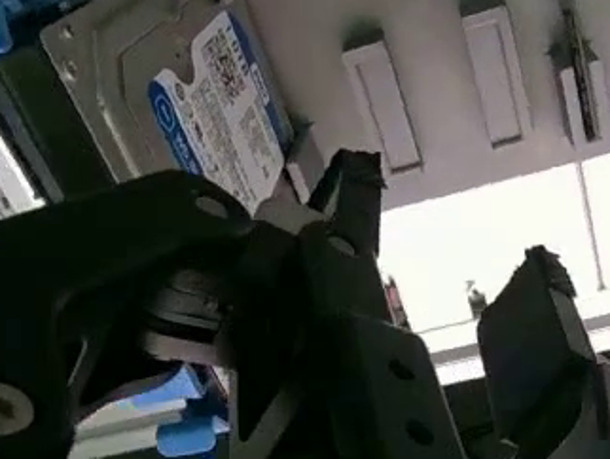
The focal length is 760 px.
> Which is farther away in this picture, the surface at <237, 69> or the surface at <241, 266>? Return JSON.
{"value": "surface at <237, 69>"}
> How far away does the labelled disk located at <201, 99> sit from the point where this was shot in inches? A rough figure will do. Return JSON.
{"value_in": 9}
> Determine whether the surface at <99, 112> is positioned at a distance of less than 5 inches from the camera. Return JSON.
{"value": false}
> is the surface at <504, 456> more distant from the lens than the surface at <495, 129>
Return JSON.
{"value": false}
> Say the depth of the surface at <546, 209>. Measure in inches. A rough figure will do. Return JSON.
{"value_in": 13}
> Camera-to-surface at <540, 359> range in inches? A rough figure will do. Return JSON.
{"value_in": 5}
